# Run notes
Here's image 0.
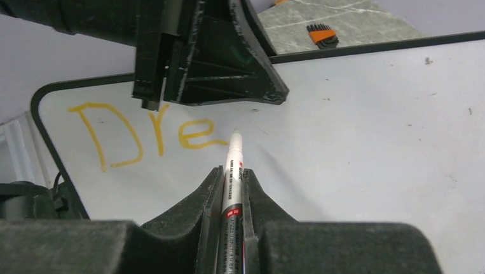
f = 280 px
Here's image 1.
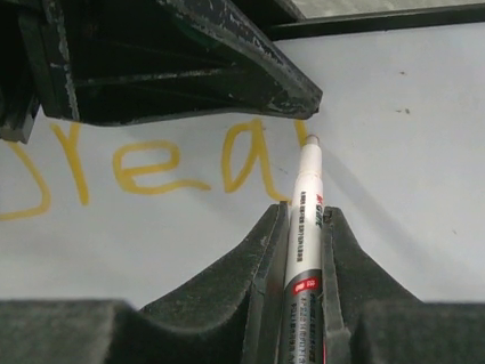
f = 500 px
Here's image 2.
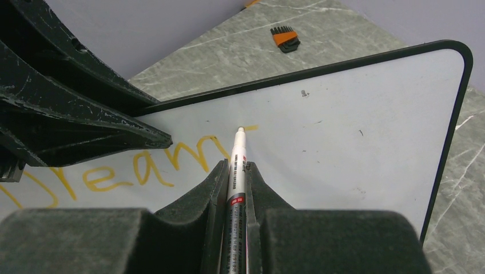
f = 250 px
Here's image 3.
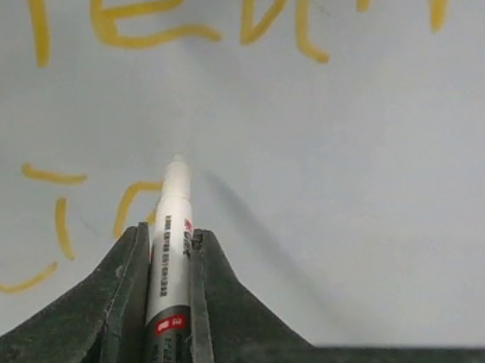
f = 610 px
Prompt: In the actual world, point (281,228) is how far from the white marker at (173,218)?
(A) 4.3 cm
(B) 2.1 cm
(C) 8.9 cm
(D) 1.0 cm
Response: (C) 8.9 cm

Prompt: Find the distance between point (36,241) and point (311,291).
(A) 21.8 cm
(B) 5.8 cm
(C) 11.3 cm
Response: (C) 11.3 cm

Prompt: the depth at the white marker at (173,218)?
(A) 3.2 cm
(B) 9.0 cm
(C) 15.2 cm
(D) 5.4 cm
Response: (C) 15.2 cm

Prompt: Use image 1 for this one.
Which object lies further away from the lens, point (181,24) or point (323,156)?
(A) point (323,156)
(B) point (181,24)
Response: (A) point (323,156)

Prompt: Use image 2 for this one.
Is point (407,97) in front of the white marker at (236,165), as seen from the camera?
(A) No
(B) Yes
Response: (A) No

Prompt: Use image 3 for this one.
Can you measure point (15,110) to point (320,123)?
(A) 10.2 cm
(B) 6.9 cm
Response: (A) 10.2 cm

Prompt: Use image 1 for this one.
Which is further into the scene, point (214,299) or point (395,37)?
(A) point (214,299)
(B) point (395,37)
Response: (B) point (395,37)

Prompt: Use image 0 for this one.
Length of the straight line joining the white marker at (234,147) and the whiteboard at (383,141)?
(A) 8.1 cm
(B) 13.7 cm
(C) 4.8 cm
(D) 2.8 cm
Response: (B) 13.7 cm

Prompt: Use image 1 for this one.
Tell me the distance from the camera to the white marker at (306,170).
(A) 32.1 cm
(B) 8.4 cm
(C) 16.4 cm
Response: (C) 16.4 cm

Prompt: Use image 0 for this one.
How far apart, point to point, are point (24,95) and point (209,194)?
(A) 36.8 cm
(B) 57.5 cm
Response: (B) 57.5 cm

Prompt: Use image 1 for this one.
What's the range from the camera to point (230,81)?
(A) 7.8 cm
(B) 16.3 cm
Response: (B) 16.3 cm

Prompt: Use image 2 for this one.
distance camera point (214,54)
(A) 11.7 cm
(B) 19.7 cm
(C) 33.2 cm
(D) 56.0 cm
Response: (D) 56.0 cm

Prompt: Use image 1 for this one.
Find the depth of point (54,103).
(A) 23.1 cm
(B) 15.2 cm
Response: (B) 15.2 cm

